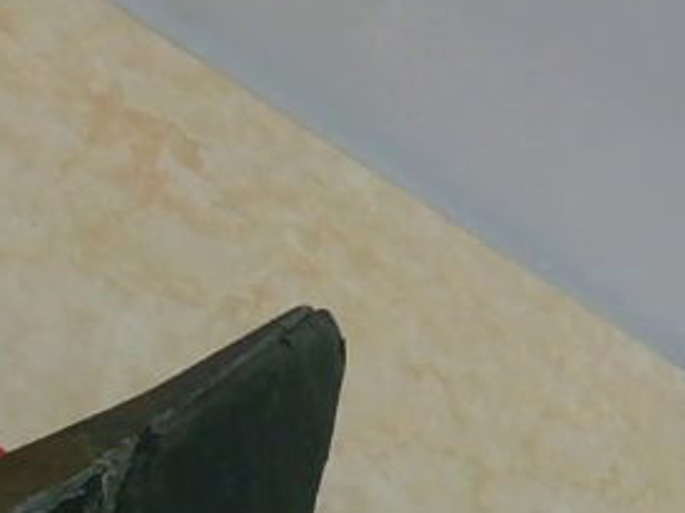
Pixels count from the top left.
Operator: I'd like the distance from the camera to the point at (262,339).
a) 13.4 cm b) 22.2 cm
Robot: a)
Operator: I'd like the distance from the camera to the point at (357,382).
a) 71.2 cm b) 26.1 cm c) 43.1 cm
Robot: a)
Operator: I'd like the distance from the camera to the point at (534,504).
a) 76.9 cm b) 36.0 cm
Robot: a)
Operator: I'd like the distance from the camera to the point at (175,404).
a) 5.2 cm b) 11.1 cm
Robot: b)
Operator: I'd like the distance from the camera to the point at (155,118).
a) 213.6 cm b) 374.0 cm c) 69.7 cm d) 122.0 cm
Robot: c)
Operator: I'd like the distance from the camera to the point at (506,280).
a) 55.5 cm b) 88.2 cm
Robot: b)
